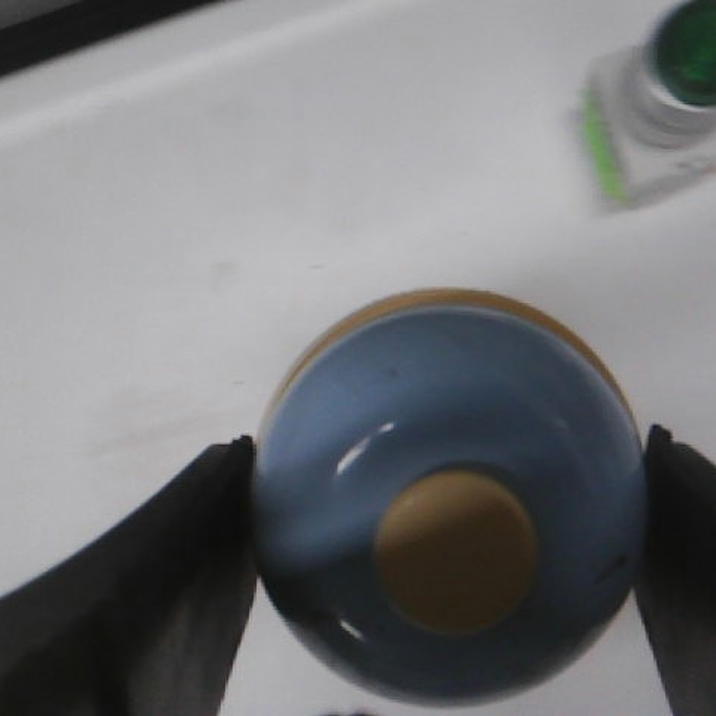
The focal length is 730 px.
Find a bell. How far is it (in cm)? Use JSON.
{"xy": [448, 500], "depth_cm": 8.6}
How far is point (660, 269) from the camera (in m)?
0.235
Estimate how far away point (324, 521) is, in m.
0.091
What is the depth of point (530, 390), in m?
0.092
